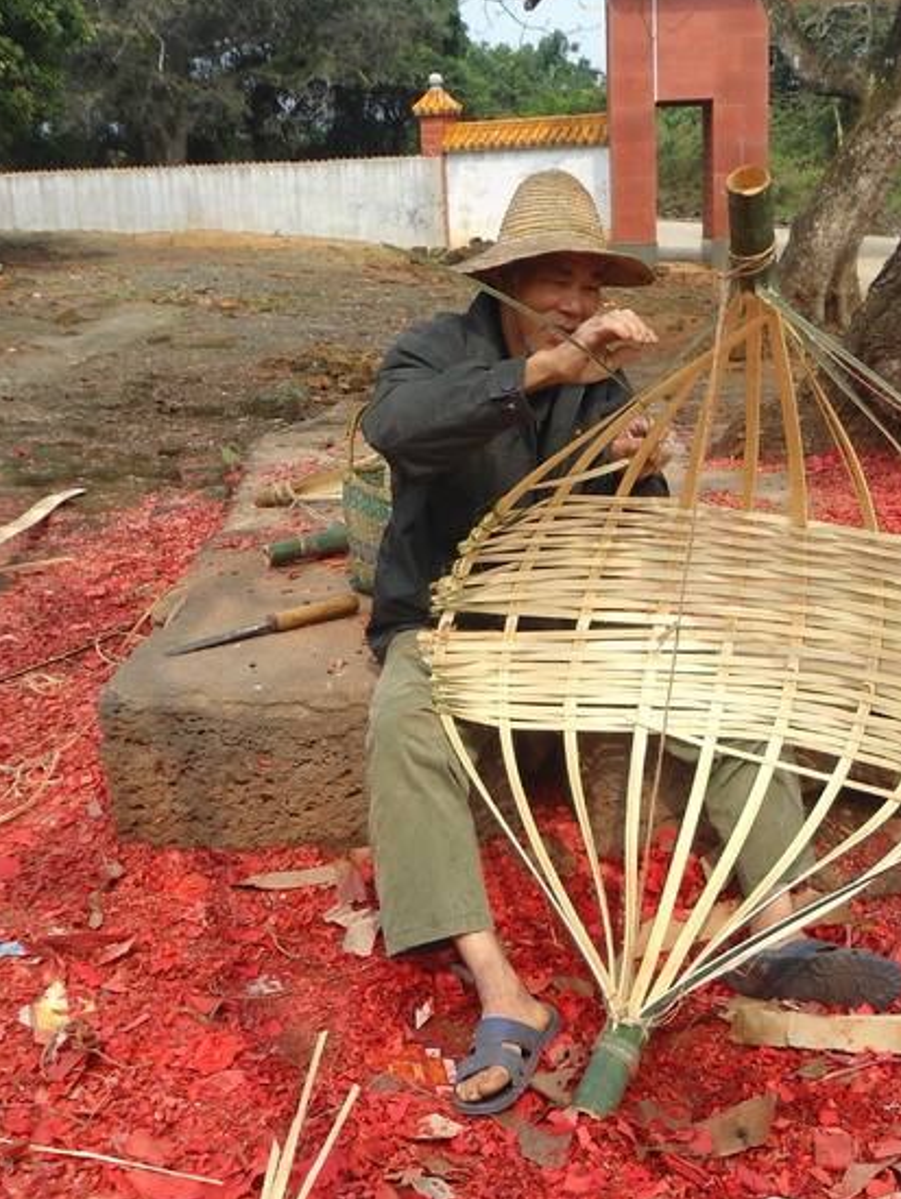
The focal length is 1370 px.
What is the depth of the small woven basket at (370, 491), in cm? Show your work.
Endpoints: (365, 408), (364, 594)
Real size ~ 38.9 cm
Size in pixels = sqrt((365 - 364)**2 + (594 - 408)**2) = 186 px
Distance from the camera = focal length * real size / size in pixels = 1370 * 38.9 / 186 = 286.5 cm
